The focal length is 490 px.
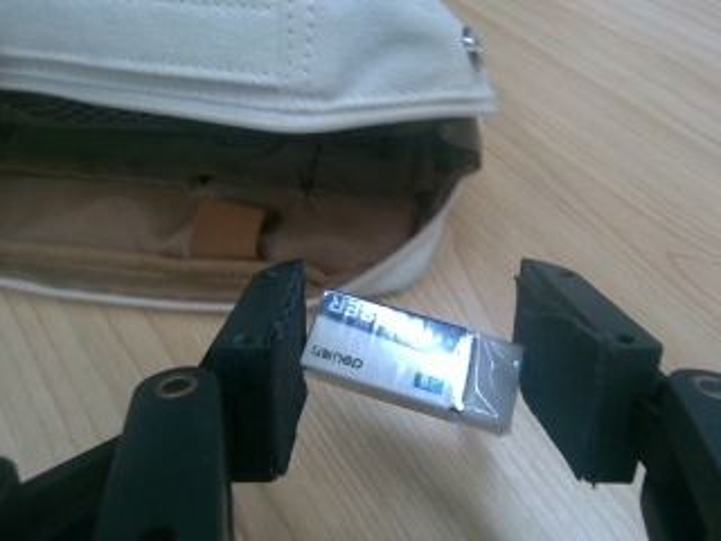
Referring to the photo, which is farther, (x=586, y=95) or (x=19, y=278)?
(x=586, y=95)

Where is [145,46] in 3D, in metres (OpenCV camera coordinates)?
(-0.051, -0.054, 0.117)

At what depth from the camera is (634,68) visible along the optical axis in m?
0.213

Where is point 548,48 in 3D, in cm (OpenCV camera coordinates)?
(8.7, -10.2, 22.2)

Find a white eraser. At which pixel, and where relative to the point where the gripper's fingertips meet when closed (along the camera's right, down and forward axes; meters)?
[399,357], offset (-0.004, 0.008, -0.031)

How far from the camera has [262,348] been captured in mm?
70

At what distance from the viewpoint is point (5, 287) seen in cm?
18.0

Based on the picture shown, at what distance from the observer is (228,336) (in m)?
0.073

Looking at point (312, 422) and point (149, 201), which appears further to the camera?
point (149, 201)

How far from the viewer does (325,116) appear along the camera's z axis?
0.368 ft

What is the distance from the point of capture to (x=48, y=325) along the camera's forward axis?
0.171 meters

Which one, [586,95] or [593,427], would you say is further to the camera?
[586,95]

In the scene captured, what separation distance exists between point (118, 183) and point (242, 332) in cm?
14.3

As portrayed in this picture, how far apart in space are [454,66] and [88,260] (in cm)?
14.1

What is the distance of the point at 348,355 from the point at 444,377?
0.016 metres

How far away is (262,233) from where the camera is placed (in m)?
0.167

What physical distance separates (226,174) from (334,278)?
58 millimetres

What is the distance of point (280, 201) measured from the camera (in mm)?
172
